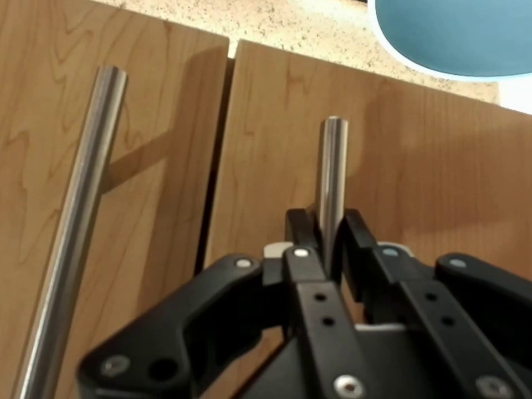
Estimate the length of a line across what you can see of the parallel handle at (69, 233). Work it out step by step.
Physical size ~ 1.1 cm
Edges: (57, 231), (88, 238)
Size in pixels = sqrt((88 - 57)**2 + (238 - 231)**2) = 32 px
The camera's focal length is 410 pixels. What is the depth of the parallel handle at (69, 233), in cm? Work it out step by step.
Distance from the camera = focal length * physical size / size in pixels = 410 * 1.1 / 32 = 14.1 cm
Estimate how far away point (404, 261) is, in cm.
12.5
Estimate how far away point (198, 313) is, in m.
0.099
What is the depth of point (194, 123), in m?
0.194
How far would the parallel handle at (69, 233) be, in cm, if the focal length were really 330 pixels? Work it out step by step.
Distance from the camera = focal length * physical size / size in pixels = 330 * 1.1 / 32 = 11.3 cm
